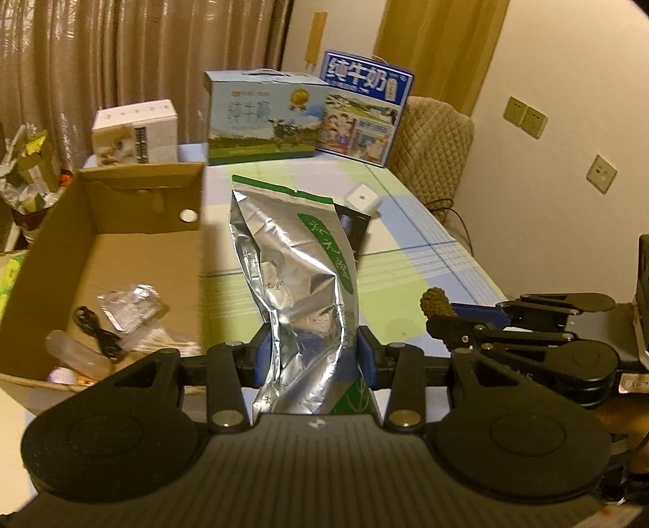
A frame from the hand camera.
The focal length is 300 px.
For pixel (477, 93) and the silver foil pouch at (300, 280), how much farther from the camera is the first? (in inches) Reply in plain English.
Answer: Pixel (477, 93) sits deeper in the scene than the silver foil pouch at (300, 280), by 30.3 inches.
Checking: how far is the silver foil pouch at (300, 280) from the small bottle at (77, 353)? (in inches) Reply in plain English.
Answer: The straight-line distance between the silver foil pouch at (300, 280) and the small bottle at (77, 353) is 11.7 inches.
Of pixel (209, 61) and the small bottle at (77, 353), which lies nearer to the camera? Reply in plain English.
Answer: Pixel (209, 61) and the small bottle at (77, 353) differ in depth, and the closer of them is the small bottle at (77, 353).
